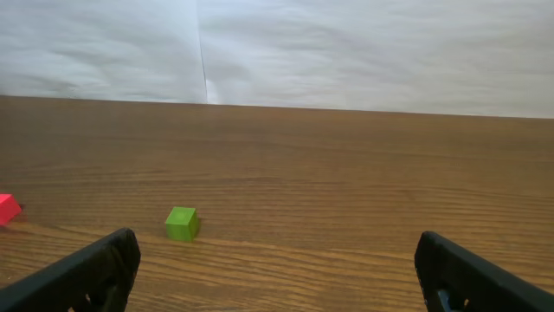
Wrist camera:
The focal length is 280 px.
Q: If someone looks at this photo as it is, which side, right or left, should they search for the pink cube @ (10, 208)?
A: Left.
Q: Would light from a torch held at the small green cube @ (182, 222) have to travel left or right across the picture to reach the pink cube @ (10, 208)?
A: Left.
